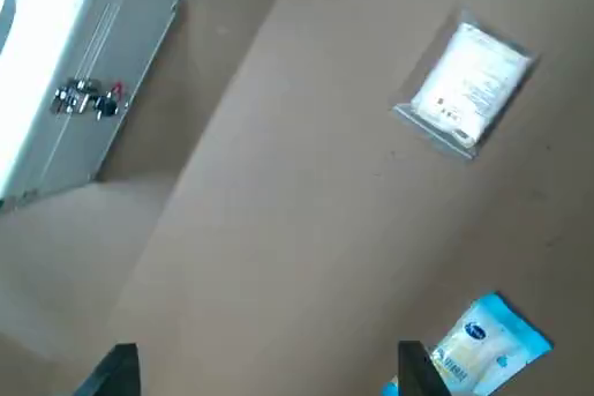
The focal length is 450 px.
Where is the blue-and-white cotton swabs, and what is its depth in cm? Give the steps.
Pixel: (478, 352)
Opposite edges: (456, 322), (510, 376)
Span in the image = sqrt((510 - 456)**2 + (376 - 322)**2) = 76 px
Actual span ~ 8.9 cm
Depth = focal length * actual span / span in the image = 450 * 8.9 / 76 = 52.7 cm
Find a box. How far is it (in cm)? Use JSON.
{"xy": [30, 84], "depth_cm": 35.0}
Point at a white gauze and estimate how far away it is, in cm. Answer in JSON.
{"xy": [466, 87], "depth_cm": 42.9}
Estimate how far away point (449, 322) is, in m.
0.501
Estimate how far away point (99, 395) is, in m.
0.111
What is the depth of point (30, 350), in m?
0.594
